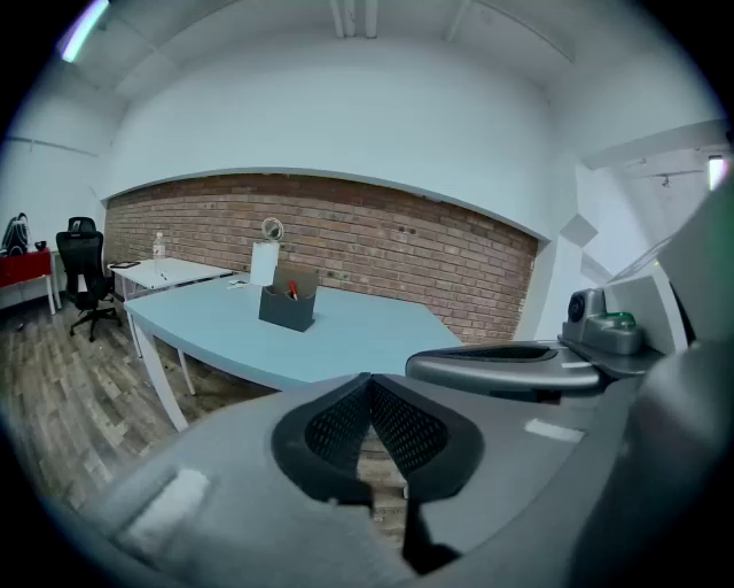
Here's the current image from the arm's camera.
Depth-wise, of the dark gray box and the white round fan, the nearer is the dark gray box.
